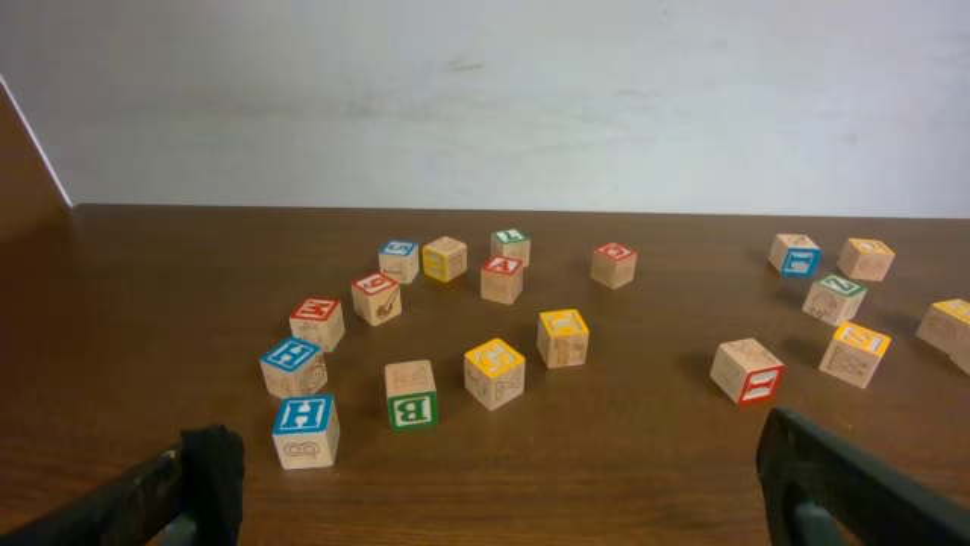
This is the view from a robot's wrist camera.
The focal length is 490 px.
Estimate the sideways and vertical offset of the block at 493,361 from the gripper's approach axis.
It's 0.2 inches to the right and 4.9 inches down.

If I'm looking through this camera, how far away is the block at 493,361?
It's 12.9 inches away.

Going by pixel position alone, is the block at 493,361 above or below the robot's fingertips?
In the frame, the block at 493,361 is above the robot's fingertips.

